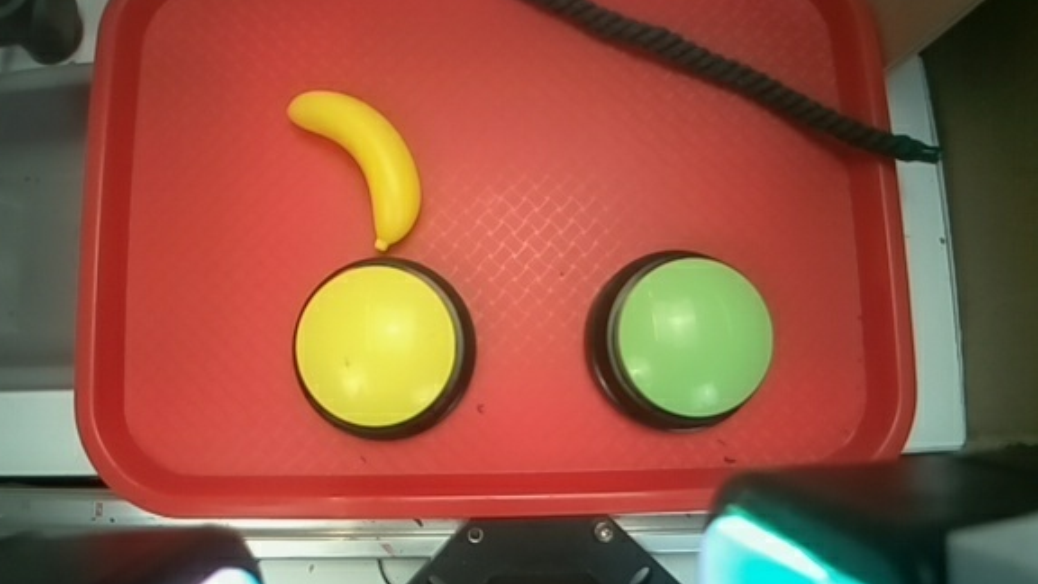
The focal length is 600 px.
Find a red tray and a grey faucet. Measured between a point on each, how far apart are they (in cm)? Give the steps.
Red tray: at (199, 377), depth ≈ 31.2 cm
Grey faucet: at (8, 8), depth ≈ 29.0 cm
Difference across the image ≈ 22.8 cm
Depth difference = 31.2 - 29.0 = 2.2 cm
Total distance = sqrt(difference across the image^2 + depth difference^2) = sqrt(22.8^2 + 2.2^2) = 22.9 cm
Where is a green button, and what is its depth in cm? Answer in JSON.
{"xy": [687, 339], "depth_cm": 28.1}
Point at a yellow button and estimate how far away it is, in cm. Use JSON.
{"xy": [379, 346], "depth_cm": 27.9}
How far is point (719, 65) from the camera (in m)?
0.317
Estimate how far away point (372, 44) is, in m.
0.324
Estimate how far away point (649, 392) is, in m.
0.281
